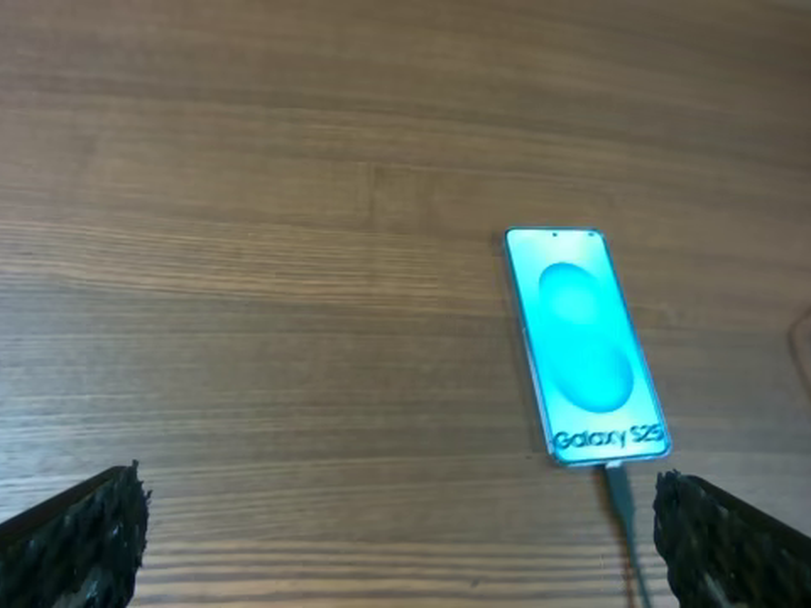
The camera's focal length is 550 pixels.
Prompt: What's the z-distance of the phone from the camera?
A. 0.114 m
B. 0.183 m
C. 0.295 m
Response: C.

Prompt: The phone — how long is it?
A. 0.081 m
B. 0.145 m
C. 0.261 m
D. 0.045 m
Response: B.

